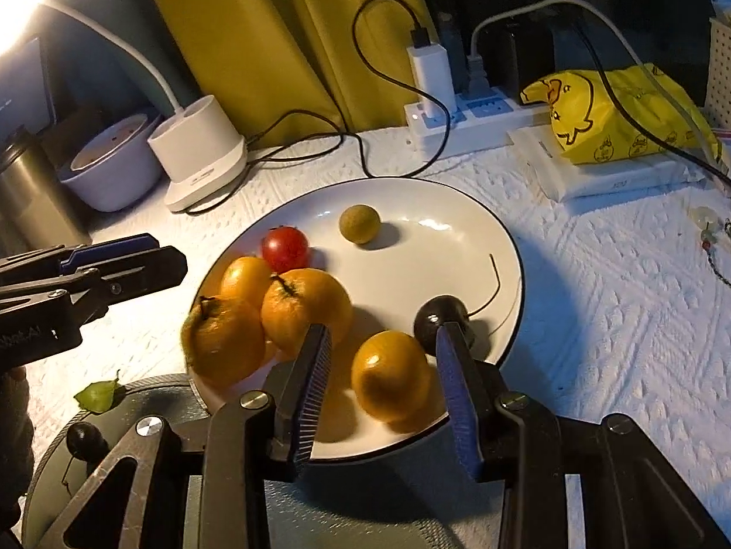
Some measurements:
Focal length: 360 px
### The bowl @ x=113, y=171 doesn't move, so does the leaf @ x=96, y=394 have to travel farther from the camera or closer to the camera to get to it?
Farther

### Looking at this image, is the yellow bag @ x=617, y=119 placed to the right or the left of the bowl @ x=113, y=171?
Right

### With respect to the grey-green plate @ x=330, y=529, where is the small green-brown fruit @ x=359, y=224 in depth from the camera: closer or farther?
Farther

### What camera-frame translation would place the yellow bag @ x=617, y=119 exactly where the white plate @ x=447, y=218 is (left/right, up/down, forward/back)? Roughly is fine.
11cm to the left, then 6cm down, then 3cm forward

### In the wrist camera image, does the leaf @ x=96, y=394 need to be moved right or left to be at the yellow bag @ x=617, y=119?
Right

### The leaf @ x=96, y=394 is the target. Which way does the small green-brown fruit @ x=359, y=224 have to move in the image to reach it, right or left?
Left

### Which direction, right or left, would a robot push the bowl @ x=113, y=171 to get it to the power strip @ x=464, y=119?
Right

